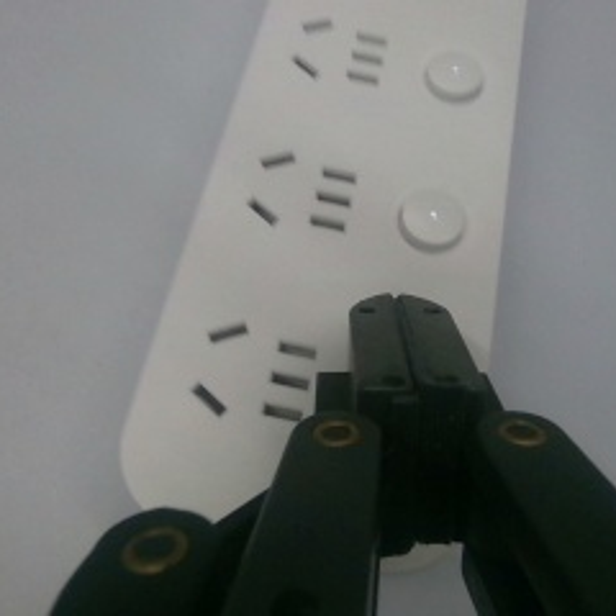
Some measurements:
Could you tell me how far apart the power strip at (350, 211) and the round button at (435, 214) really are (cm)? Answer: 1.9 centimetres
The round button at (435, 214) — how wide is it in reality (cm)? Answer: 1.4 centimetres
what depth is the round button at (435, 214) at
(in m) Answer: 0.123 metres
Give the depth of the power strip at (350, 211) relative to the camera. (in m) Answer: 0.123 metres
